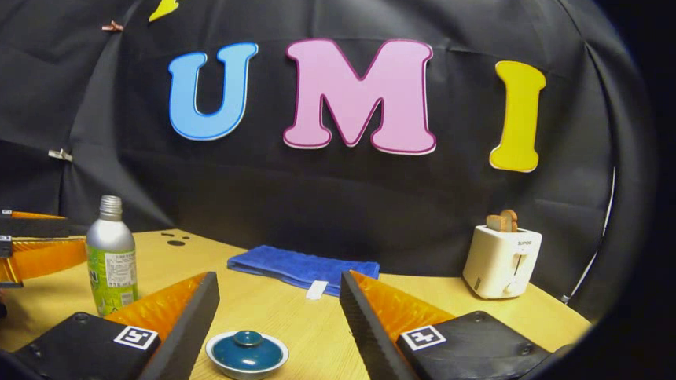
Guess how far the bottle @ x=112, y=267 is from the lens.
Roughly 7.7 in.

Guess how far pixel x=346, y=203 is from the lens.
Roughly 26.8 in.

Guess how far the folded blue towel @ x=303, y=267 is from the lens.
Roughly 25.3 in.

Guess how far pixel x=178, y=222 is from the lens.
Roughly 31.9 in.

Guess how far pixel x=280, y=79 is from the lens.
Roughly 25.5 in.

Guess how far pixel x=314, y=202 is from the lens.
Roughly 27.4 in.

